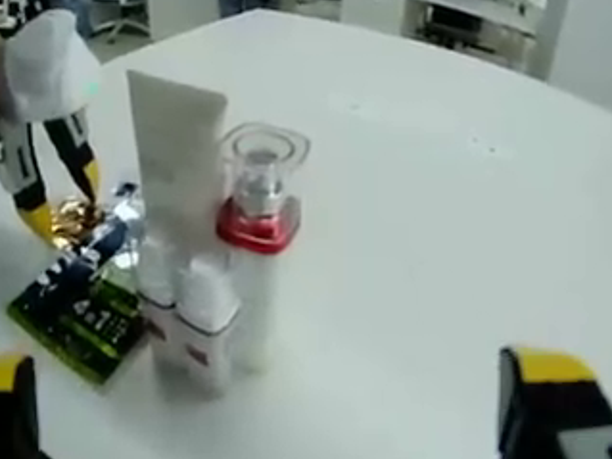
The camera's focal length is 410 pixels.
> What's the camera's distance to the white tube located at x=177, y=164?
18.8 centimeters
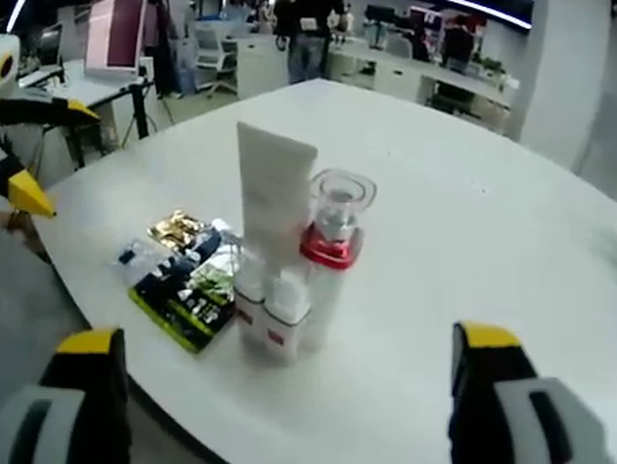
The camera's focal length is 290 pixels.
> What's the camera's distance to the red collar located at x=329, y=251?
17.7 centimeters
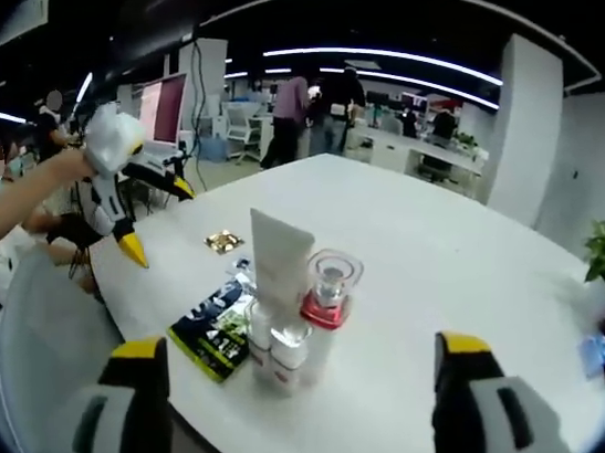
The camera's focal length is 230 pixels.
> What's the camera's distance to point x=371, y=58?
398.3 centimeters
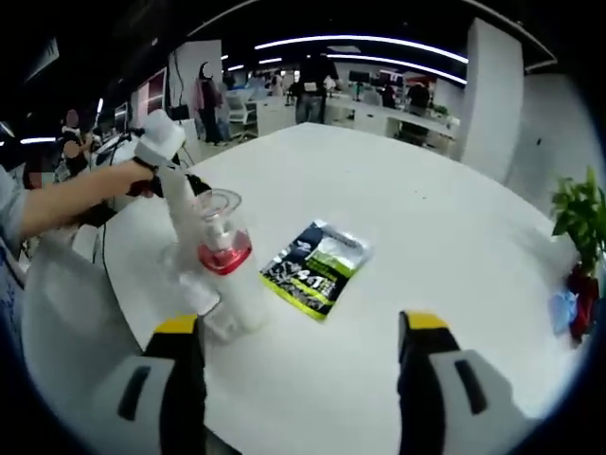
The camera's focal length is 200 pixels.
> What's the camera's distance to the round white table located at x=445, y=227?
35.0 centimeters
